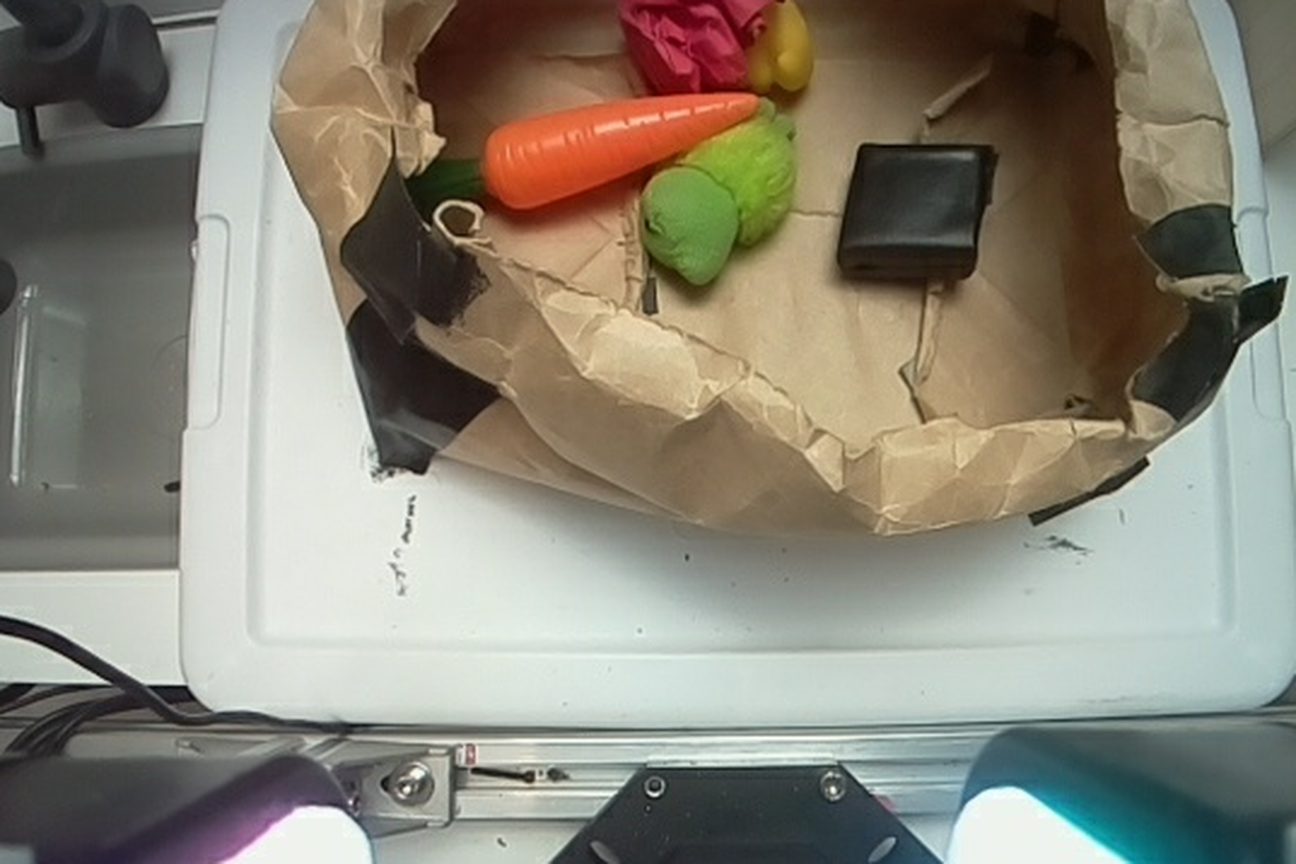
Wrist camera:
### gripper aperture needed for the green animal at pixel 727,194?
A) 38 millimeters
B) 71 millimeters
A

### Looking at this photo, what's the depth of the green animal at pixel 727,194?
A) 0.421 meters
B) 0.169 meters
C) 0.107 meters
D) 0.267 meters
D

